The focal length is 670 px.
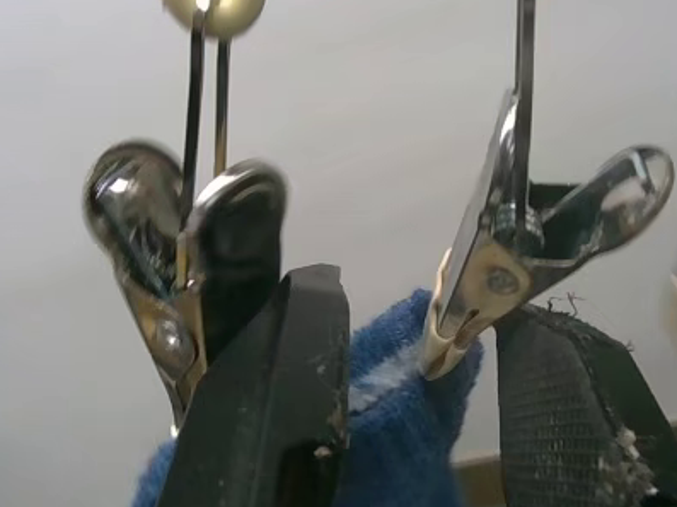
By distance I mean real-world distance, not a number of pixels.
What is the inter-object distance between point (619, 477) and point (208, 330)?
2.11 inches

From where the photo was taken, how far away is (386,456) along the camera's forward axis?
0.320 ft

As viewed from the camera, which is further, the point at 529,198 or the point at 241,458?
the point at 529,198

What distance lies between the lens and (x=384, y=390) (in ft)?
0.324

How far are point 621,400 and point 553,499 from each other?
1.3cm

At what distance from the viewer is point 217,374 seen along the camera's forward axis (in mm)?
72

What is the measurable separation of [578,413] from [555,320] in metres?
0.015

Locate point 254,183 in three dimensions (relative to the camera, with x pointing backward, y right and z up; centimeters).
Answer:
(-9.0, -1.1, 0.9)

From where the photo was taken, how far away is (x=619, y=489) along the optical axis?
0.061 metres

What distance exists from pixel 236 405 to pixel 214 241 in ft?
0.091

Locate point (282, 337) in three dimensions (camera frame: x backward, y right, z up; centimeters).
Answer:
(-7.5, -0.6, -0.9)

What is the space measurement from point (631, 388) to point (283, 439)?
0.038 metres

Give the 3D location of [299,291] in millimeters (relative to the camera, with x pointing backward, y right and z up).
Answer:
(-82, -5, -5)

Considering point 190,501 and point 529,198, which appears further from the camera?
point 529,198

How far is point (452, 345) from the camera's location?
0.097m

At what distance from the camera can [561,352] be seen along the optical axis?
7.9 cm

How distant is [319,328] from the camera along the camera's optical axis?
0.078 m

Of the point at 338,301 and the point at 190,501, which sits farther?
the point at 338,301

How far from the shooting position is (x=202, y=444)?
64 millimetres

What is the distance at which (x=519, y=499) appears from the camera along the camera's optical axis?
0.262 ft
